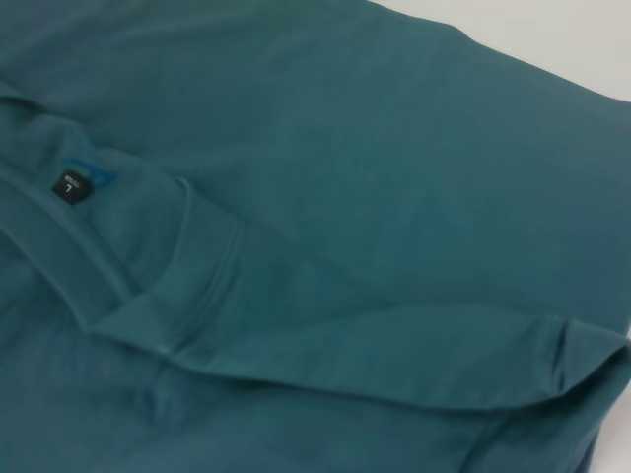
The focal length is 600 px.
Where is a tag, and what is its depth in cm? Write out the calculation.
Pixel: (73, 187)
Opposite edges: (60, 178), (85, 196)
Apparent span = √((85 - 60)² + (196 - 178)²) = 31 px
True span ≈ 1.6 cm
Depth = focal length × true span / apparent span = 600 × 1.6 / 31 = 31.0 cm
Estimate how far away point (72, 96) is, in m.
0.352
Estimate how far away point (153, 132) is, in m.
0.336
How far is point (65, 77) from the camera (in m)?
0.360
